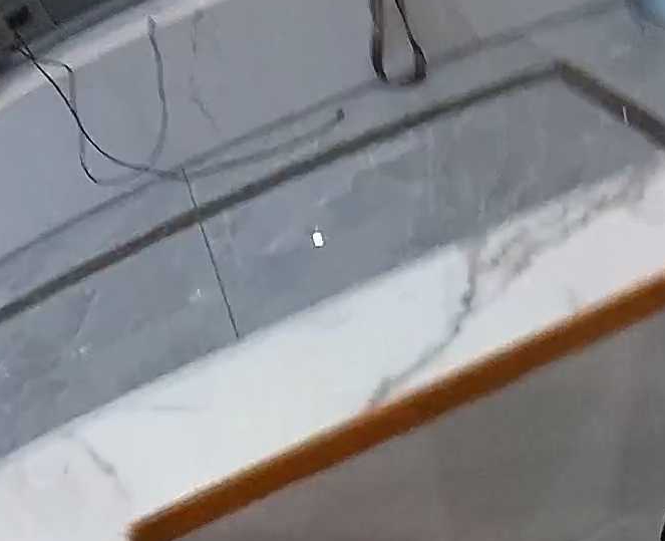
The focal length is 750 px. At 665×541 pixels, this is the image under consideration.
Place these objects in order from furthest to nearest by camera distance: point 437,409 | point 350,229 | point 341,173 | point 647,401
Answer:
1. point 341,173
2. point 350,229
3. point 647,401
4. point 437,409

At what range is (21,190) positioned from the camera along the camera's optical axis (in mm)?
1433

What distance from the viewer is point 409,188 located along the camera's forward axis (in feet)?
4.017

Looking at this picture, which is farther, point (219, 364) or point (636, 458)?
point (219, 364)

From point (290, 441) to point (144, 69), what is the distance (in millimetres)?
1216

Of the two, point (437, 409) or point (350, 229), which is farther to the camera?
point (350, 229)

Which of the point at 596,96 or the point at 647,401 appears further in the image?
the point at 596,96

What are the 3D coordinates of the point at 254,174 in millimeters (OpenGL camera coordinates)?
(-146, 184, -1410)

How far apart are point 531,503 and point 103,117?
1.354 metres

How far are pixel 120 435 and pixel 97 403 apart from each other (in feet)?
2.355

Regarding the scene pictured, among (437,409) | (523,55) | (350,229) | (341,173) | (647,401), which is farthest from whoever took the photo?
(523,55)

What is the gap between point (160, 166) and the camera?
1506mm

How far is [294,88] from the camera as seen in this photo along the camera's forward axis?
151.2cm

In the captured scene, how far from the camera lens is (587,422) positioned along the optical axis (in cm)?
21.5

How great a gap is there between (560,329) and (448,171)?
1.058m

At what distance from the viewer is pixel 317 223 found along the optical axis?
4.016 feet

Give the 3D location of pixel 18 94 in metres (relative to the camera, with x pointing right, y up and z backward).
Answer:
(-0.598, 0.360, -1.347)

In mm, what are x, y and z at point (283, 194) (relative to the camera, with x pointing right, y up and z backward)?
(-85, 135, -1321)

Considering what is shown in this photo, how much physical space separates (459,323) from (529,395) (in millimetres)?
162

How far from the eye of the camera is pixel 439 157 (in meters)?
1.272

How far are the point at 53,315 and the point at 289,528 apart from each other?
1169 millimetres

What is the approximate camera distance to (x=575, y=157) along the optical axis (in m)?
1.169

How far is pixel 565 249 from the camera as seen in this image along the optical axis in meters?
0.381
